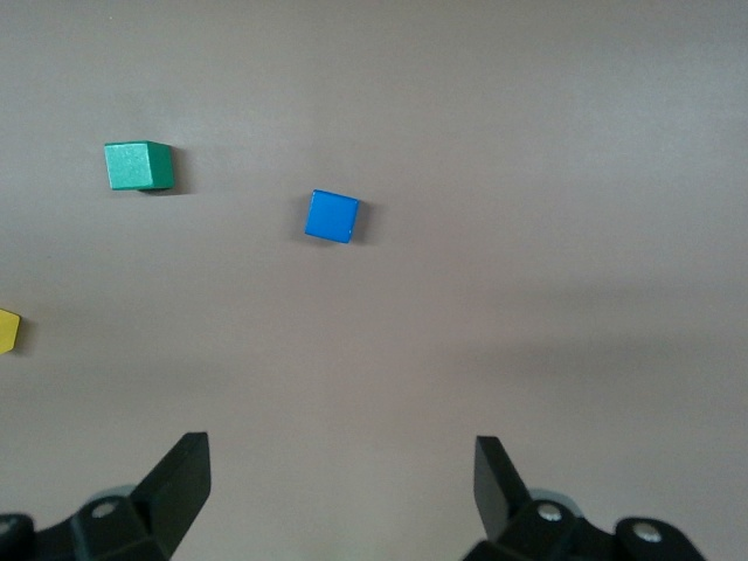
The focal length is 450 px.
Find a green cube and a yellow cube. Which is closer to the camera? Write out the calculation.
Green cube: pixel (138, 164), depth ≈ 48.6 cm
Yellow cube: pixel (8, 330), depth ≈ 55.6 cm
Compare the depths: 48.6 < 55.6
Closer: green cube
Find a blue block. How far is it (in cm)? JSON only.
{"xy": [332, 216], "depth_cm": 46.5}
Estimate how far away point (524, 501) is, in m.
0.113
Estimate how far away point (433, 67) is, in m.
0.503
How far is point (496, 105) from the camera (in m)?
0.508
